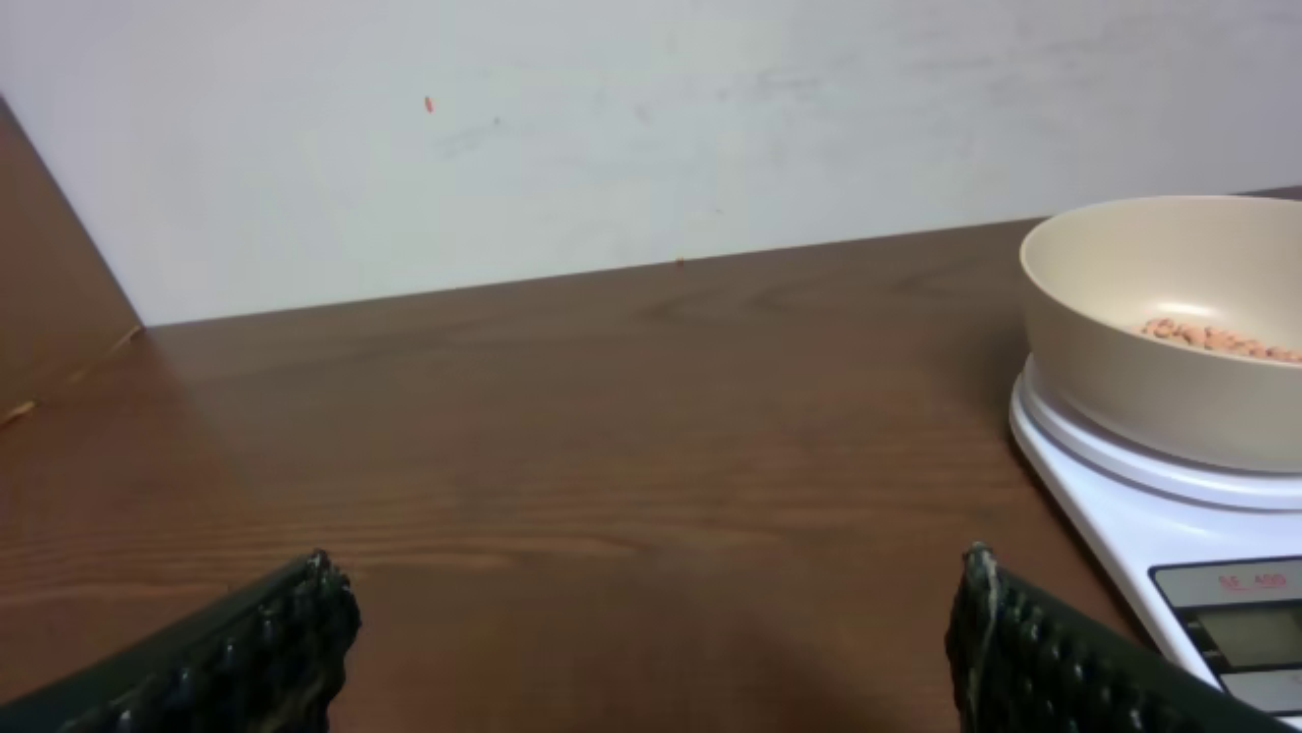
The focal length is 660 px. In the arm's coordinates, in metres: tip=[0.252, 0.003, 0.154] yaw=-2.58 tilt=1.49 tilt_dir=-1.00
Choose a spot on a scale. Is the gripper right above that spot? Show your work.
Scale: pixel (1191, 526)
Spot straight below the gripper: below the picture
Gap right in the picture: about 0.196 m
Gap up in the picture: about 0.124 m
Picture right, in the arm's axes = (cos(yaw), sin(yaw)) = (cos(-2.58), sin(-2.58)) = (-0.846, -0.533)
Picture up, in the arm's axes = (-sin(yaw), cos(yaw)) = (0.533, -0.846)
Move = gap right * picture right + gap up * picture up = 0.196 * (-0.846, -0.533) + 0.124 * (0.533, -0.846) = (-0.100, -0.209) m
Target = tip + move = (0.252, 0.003) + (-0.100, -0.209) = (0.152, -0.206) m
Distance to move = sqrt((-0.100)^2 + (-0.209)^2) = 0.232 m
Lined up (within 0.02 m)? 0.232 >= 0.02, so no
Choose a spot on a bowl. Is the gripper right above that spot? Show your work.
Bowl: pixel (1187, 257)
Spot straight below the gripper: below the picture
Gap right in the picture: about 0.266 m
Gap up in the picture: about 0.251 m
Picture right, in the arm's axes = (cos(yaw), sin(yaw)) = (cos(-2.58), sin(-2.58)) = (-0.846, -0.533)
Picture up, in the arm's axes = (-sin(yaw), cos(yaw)) = (0.533, -0.846)
Move = gap right * picture right + gap up * picture up = 0.266 * (-0.846, -0.533) + 0.251 * (0.533, -0.846) = (-0.091, -0.354) m
Target = tip + move = (0.252, 0.003) + (-0.091, -0.354) = (0.161, -0.351) m
Distance to move = sqrt((-0.091)^2 + (-0.354)^2) = 0.366 m
Lined up (within 0.02 m)? 0.366 >= 0.02, so no
